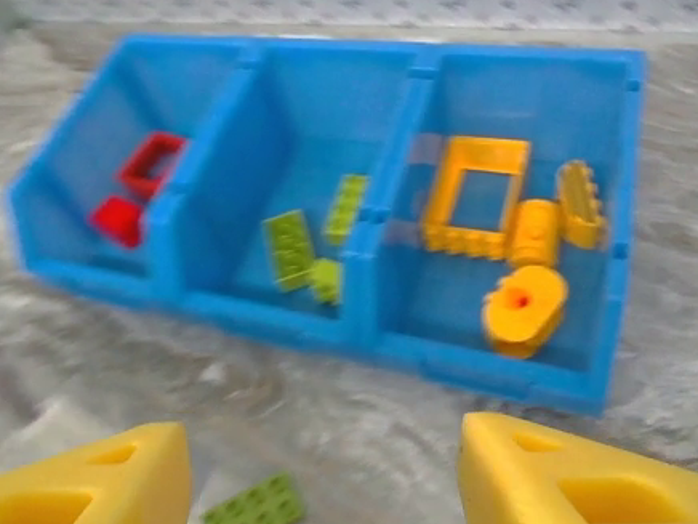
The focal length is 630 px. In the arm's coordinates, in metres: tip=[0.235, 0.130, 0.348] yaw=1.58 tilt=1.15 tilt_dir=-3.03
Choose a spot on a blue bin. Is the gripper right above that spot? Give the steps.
Blue bin: at (530, 64)
Where the gripper would land: below the image
Gap right in the image ≈ 0.112 m
Gap up in the image ≈ 0.343 m
Image right, in the arm's axes = (cos(yaw), sin(yaw)) = (cos(1.58), sin(1.58)) = (-0.009, 1.000)
Image up, in the arm's axes = (-sin(yaw), cos(yaw)) = (-1.000, -0.009)
Move = gap right × image right + gap up × image up = 0.112 × (-0.009, 1.000) + 0.343 × (-1.000, -0.009) = (-0.344, 0.109) m
Target = tip + move = (0.235, 0.130) + (-0.344, 0.109) = (-0.109, 0.239) m
Length of the move = √((-0.344)² + 0.109²) = 0.361 m
Lined up (within 0.02 m)? 0.361 ≥ 0.02, so no
